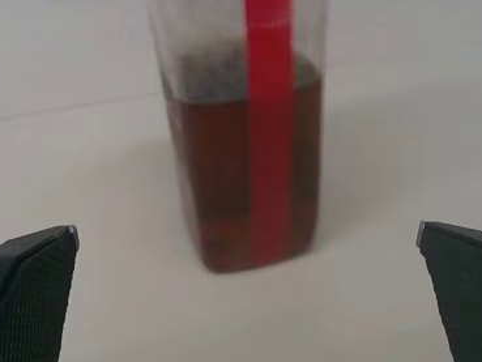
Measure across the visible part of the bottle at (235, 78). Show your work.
Actual span ≈ 4.9 cm
Edges: (161, 78), (321, 78)
Apparent span = 321 - 161 = 160 px
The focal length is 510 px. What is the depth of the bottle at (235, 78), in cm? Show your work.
Distance = focal length * actual span / apparent span = 510 * 4.9 / 160 = 15.6 cm
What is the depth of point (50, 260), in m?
0.09
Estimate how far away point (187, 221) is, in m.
0.19
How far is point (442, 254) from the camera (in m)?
0.10
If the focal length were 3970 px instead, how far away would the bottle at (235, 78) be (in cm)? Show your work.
Distance = focal length * actual span / apparent span = 3970 * 4.9 / 160 = 121.6 cm
